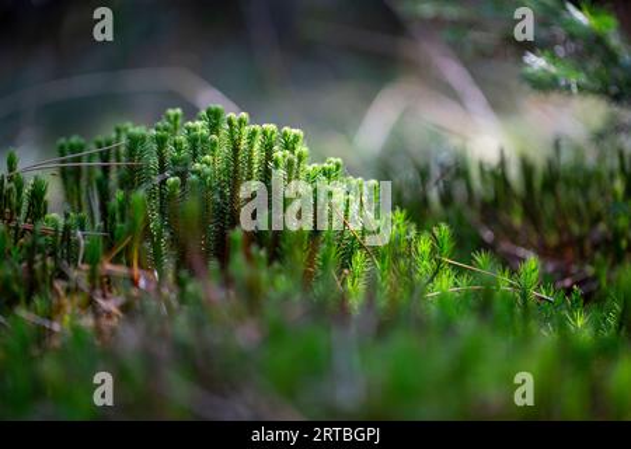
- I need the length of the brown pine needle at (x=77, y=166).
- ~0.065 m
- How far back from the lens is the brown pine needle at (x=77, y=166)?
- ~0.623 m
